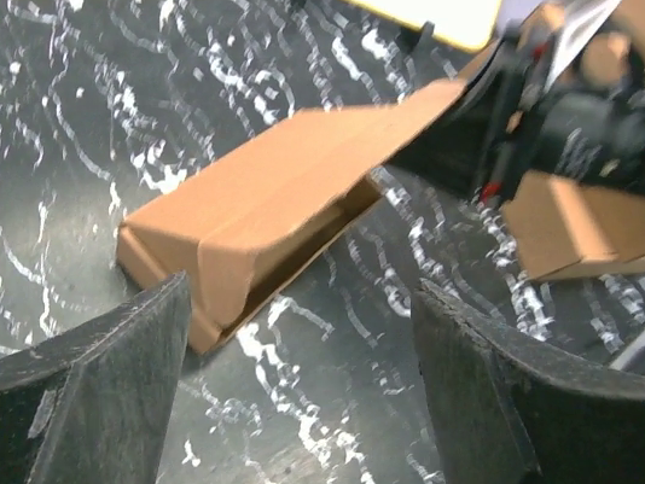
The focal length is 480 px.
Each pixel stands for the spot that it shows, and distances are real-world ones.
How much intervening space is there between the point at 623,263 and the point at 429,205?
0.21 meters

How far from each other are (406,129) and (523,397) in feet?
0.70

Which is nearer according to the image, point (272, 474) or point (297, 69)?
point (272, 474)

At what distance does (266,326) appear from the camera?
352 mm

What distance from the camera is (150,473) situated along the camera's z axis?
0.373ft

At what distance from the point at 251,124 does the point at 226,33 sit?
0.11m

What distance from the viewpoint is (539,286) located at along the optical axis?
489 mm

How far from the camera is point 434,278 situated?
436 mm

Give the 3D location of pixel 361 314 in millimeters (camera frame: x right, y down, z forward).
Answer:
(32, 59, 390)

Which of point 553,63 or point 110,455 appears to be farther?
point 553,63

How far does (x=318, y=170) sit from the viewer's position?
10.13 inches

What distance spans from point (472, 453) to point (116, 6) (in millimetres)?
456

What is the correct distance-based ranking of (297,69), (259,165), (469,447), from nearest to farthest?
(469,447)
(259,165)
(297,69)

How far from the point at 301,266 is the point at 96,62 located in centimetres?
24.0

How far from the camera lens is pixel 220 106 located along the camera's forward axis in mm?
413

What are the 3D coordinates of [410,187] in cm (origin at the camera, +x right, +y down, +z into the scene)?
(8.6, -5.4, 46.9)

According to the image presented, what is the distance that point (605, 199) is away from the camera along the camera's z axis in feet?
1.49

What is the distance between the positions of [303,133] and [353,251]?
0.13 m

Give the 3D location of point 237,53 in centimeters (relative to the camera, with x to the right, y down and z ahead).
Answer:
(-8.2, -18.1, 44.6)

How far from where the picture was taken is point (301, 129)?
33.4cm

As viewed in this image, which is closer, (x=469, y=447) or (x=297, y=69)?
(x=469, y=447)

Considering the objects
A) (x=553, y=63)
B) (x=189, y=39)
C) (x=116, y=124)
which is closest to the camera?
(x=553, y=63)

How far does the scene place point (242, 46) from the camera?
45.2 centimetres
